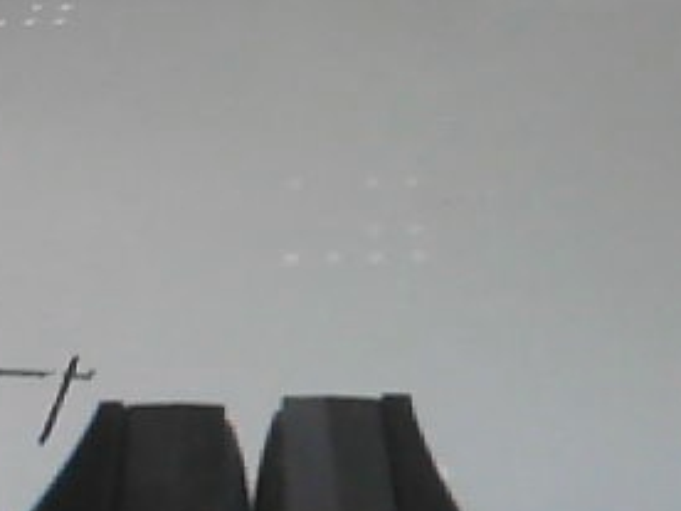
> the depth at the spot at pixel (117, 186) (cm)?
170.0 cm
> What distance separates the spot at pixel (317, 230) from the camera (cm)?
160.2 cm
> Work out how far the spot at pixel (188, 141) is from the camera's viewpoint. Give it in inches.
70.1 in
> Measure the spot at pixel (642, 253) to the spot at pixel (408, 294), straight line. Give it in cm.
30.0 cm
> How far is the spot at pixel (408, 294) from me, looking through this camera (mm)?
1498 mm
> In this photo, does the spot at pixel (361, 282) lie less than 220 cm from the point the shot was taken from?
yep
